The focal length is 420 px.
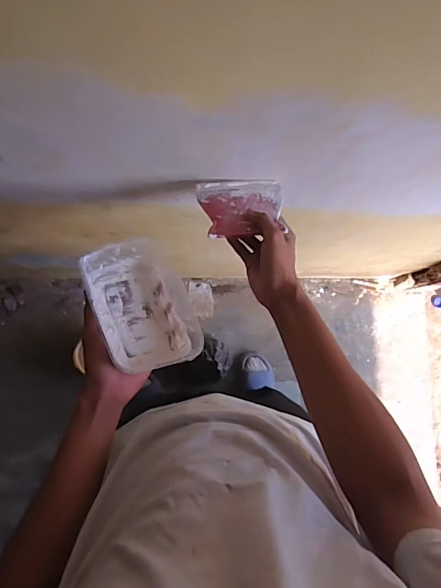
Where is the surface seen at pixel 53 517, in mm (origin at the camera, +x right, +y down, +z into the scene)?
(-166, 223, 415)

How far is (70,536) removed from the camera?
16.33 inches

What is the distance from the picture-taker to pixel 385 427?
17.06 inches

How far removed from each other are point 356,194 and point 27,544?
0.62 metres

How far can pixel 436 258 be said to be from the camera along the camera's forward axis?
3.750 feet

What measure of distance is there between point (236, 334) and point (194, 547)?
3.840 ft

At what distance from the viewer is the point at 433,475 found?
146.5 centimetres

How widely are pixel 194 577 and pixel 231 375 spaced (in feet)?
3.87

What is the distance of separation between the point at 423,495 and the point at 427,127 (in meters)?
0.39

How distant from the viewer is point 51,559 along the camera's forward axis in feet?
1.30

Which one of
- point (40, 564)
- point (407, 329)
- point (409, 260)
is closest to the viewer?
point (40, 564)

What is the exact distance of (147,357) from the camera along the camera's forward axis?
54.4 cm

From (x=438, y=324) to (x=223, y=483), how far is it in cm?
142.3

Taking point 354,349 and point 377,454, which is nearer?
point 377,454

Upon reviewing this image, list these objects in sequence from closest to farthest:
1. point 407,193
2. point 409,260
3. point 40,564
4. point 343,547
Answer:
point 343,547 → point 40,564 → point 407,193 → point 409,260

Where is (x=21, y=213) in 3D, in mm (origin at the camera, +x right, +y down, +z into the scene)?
(-353, -142, 738)

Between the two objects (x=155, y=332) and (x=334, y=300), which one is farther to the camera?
(x=334, y=300)

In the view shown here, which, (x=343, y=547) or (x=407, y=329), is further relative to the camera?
(x=407, y=329)

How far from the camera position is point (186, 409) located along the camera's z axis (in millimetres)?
514

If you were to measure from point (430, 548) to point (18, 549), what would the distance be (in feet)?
1.17

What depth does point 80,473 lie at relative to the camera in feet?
1.47

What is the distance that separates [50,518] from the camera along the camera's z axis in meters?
0.41

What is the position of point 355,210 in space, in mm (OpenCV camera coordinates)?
(234, -145, 721)
